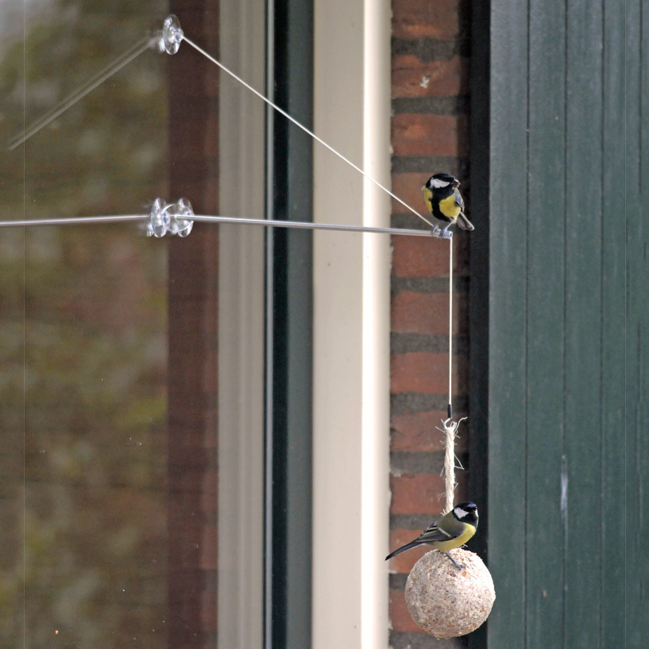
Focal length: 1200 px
1. I'd like the real length of the hanging string near column 450, row 424, please.
(A) 0.6 feet
(B) 1.1 feet
(B)
